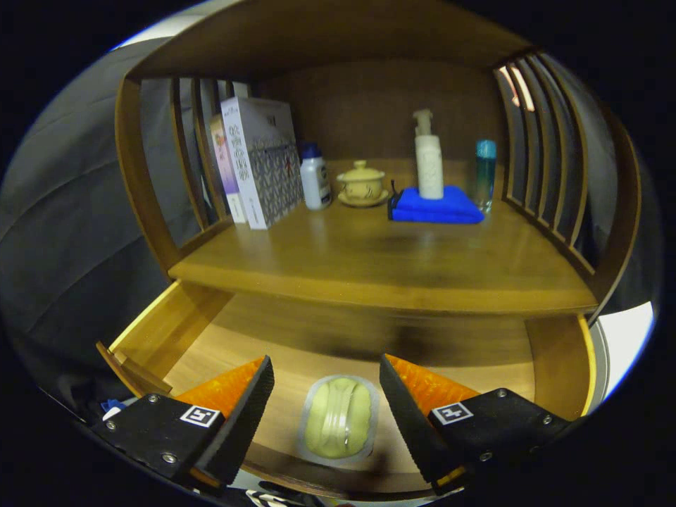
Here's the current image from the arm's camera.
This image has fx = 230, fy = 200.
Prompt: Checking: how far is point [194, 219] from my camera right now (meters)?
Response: 0.319 m

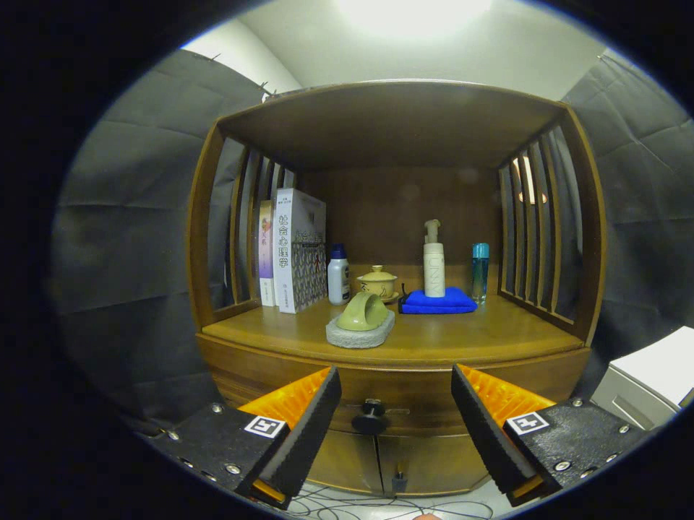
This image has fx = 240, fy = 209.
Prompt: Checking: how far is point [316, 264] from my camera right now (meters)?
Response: 0.494 m

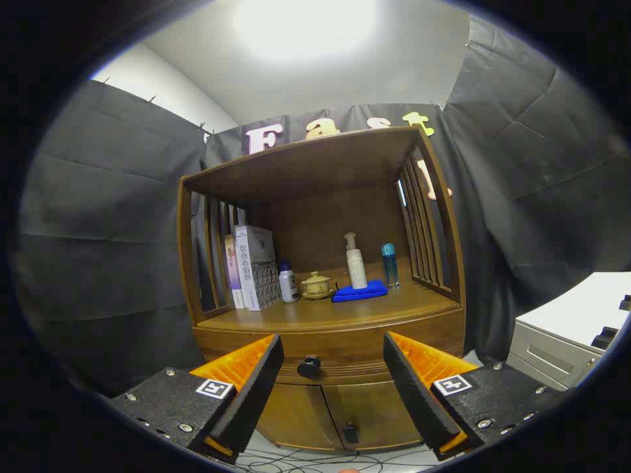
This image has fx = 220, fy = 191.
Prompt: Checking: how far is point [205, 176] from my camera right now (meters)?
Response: 0.433 m

